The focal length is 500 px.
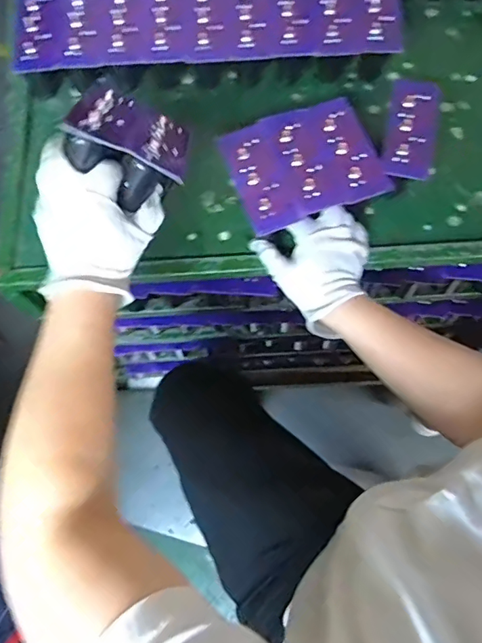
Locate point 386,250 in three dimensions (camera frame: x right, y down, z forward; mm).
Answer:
(168, -82, 579)

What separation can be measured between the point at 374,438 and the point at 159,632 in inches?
37.12

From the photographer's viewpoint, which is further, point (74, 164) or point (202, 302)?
point (202, 302)

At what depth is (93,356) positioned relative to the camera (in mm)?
378

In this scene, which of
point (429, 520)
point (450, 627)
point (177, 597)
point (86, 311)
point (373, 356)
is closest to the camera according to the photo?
point (450, 627)

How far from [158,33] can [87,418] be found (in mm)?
517

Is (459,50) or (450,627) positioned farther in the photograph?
(459,50)

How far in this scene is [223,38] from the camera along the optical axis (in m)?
0.63

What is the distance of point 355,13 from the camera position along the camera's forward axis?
63.5cm

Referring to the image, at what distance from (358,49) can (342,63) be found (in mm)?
25

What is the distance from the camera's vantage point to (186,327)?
0.79 metres

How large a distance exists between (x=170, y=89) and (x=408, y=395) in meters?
0.50

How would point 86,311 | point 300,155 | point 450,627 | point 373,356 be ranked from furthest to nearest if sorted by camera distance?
point 300,155, point 373,356, point 86,311, point 450,627

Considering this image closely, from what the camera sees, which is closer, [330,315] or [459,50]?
[330,315]

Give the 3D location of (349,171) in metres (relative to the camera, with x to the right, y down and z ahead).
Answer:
(0.121, -0.168, 0.560)

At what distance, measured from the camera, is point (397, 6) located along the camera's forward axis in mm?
642

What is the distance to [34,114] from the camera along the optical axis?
0.65 meters

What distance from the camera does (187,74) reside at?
672 mm

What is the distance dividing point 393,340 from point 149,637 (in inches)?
13.77

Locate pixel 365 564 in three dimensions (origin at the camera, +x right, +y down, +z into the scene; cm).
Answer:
(7.2, 14.1, 29.0)

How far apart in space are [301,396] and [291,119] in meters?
0.70

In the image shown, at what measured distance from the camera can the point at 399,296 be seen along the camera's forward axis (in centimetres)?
68.5

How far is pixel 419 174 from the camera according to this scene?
1.867ft
